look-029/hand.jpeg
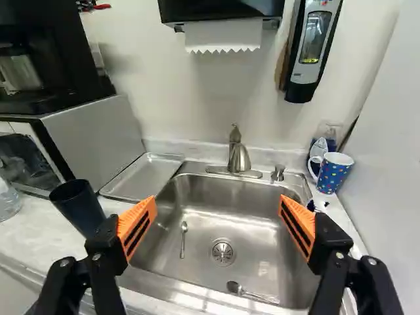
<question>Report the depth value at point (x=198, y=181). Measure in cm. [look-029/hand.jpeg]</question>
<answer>73.6 cm.</answer>
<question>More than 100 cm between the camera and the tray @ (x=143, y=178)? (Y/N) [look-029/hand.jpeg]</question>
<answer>N.</answer>
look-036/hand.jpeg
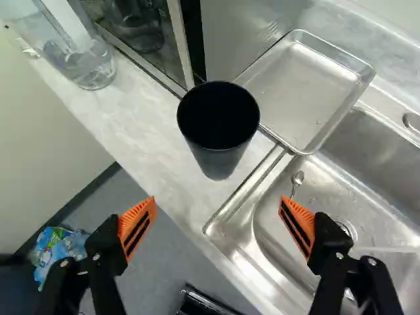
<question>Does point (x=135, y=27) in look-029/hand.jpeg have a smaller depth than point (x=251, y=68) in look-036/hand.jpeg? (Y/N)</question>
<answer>N.</answer>
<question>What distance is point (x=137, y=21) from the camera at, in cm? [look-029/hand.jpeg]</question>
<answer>57.1 cm.</answer>
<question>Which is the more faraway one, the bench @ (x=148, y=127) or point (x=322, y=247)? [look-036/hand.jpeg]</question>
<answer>The bench @ (x=148, y=127).</answer>
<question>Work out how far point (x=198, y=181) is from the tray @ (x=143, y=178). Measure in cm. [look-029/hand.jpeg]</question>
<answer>24.6 cm.</answer>
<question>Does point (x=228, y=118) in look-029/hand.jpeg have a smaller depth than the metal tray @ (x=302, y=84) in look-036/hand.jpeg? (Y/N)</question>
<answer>N.</answer>
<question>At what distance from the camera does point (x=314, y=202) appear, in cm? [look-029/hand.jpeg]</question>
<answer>49.4 cm.</answer>
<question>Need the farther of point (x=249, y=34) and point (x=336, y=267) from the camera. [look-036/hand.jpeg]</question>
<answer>Point (x=249, y=34).</answer>
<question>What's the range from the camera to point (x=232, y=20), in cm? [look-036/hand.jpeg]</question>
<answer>23.3 cm.</answer>
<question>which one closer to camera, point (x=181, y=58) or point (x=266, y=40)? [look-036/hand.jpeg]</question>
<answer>Point (x=181, y=58).</answer>
